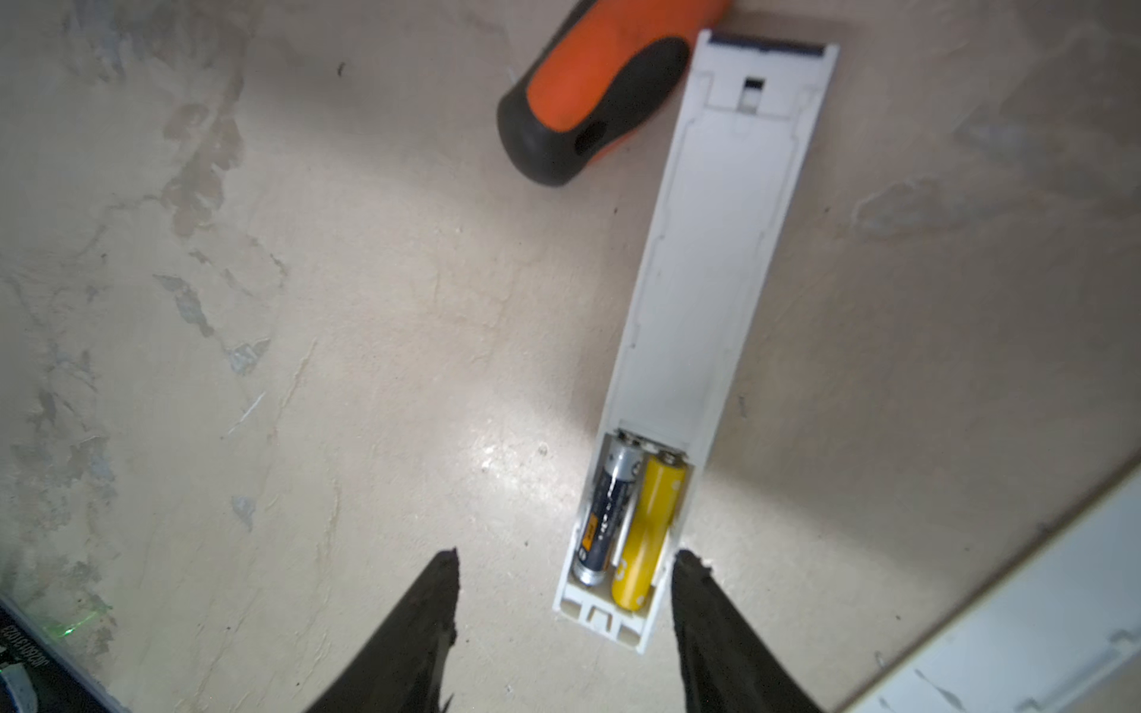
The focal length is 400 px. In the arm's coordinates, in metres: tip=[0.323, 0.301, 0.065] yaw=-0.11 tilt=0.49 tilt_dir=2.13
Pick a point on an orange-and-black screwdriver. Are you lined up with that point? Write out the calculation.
Orange-and-black screwdriver: at (593, 81)
Where the gripper would land: (584, 531)
Error right in the picture ≈ 0.005 m
Error up in the picture ≈ 0.110 m
Picture right, in the arm's axes = (cos(yaw), sin(yaw)) = (cos(-0.11), sin(-0.11)) = (0.994, -0.110)
Picture up, in the arm's axes = (-sin(yaw), cos(yaw)) = (0.110, 0.994)
Move = error right × picture right + error up × picture up = 0.005 × (0.994, -0.110) + 0.110 × (0.110, 0.994) = (0.017, 0.109) m
New position = tip + move = (0.323, 0.301) + (0.017, 0.109) = (0.340, 0.410) m
Distance to move = √(0.017² + 0.109²) = 0.110 m
Lined up (within 0.02 m)? 0.110 ≥ 0.02, so no
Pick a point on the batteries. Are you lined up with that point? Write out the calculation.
Batteries: at (645, 494)
Where the gripper would land: (584, 531)
Error right in the picture ≈ 0.017 m
Error up in the picture ≈ 0.013 m
Picture right, in the arm's axes = (cos(yaw), sin(yaw)) = (cos(-0.11), sin(-0.11)) = (0.994, -0.110)
Picture up, in the arm's axes = (-sin(yaw), cos(yaw)) = (0.110, 0.994)
Move = error right × picture right + error up × picture up = 0.017 × (0.994, -0.110) + 0.013 × (0.110, 0.994) = (0.018, 0.011) m
New position = tip + move = (0.323, 0.301) + (0.018, 0.011) = (0.341, 0.312) m
Distance to move = √(0.018² + 0.011²) = 0.021 m
Lined up (within 0.02 m)? 0.021 ≥ 0.02, so no
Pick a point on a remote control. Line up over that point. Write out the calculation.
Remote control: at (711, 278)
Where the gripper would land: (584, 531)
Error right in the picture ≈ 0.032 m
Error up in the picture ≈ 0.067 m
Picture right, in the arm's axes = (cos(yaw), sin(yaw)) = (cos(-0.11), sin(-0.11)) = (0.994, -0.110)
Picture up, in the arm's axes = (-sin(yaw), cos(yaw)) = (0.110, 0.994)
Move = error right × picture right + error up × picture up = 0.032 × (0.994, -0.110) + 0.067 × (0.110, 0.994) = (0.039, 0.063) m
New position = tip + move = (0.323, 0.301) + (0.039, 0.063) = (0.362, 0.364) m
Distance to move = √(0.039² + 0.063²) = 0.074 m
Already lined up (within 0.02 m)? 0.074 ≥ 0.02, so no
